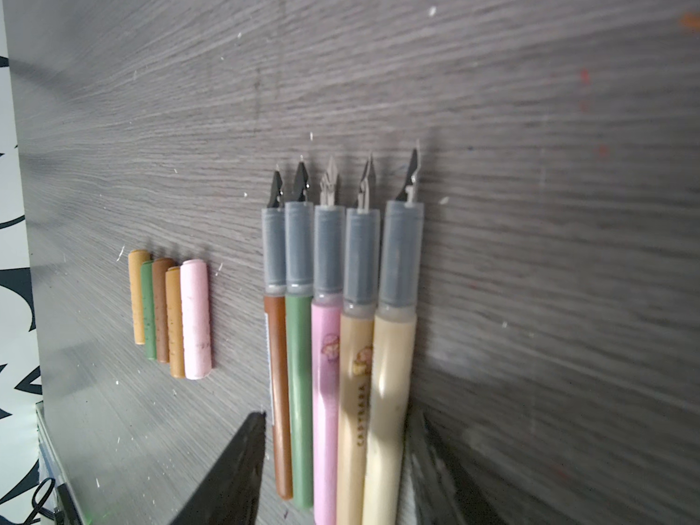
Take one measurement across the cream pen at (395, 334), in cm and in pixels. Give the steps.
True size: about 1.1 cm
Edges: (374, 333), (414, 336)
Size in pixels = sqrt((414 - 374)^2 + (336 - 333)^2) = 40 px
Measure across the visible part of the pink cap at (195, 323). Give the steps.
True size: about 5.8 cm
Edges: (193, 259), (198, 378)
Size in pixels = sqrt((198 - 193)^2 + (378 - 259)^2) = 119 px
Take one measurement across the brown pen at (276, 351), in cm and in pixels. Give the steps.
True size: about 11.6 cm
Edges: (271, 186), (281, 497)
Size in pixels = sqrt((281 - 271)^2 + (497 - 186)^2) = 311 px
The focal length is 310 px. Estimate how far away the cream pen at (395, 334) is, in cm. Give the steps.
Distance from the camera = focal length * true size / size in pixels = 310 * 1.1 / 40 = 8.5 cm
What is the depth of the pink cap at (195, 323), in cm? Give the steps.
Distance from the camera = focal length * true size / size in pixels = 310 * 5.8 / 119 = 15.1 cm
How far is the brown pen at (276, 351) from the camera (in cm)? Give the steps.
Distance from the camera = focal length * true size / size in pixels = 310 * 11.6 / 311 = 11.6 cm
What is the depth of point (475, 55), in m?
0.077
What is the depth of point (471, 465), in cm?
8.5
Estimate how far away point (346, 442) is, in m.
0.099
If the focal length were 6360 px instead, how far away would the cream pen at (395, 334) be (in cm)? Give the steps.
Distance from the camera = focal length * true size / size in pixels = 6360 * 1.1 / 40 = 174.9 cm
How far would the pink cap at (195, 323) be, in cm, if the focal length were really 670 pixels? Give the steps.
Distance from the camera = focal length * true size / size in pixels = 670 * 5.8 / 119 = 32.7 cm
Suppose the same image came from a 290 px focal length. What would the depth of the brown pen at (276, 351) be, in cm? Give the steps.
Distance from the camera = focal length * true size / size in pixels = 290 * 11.6 / 311 = 10.8 cm
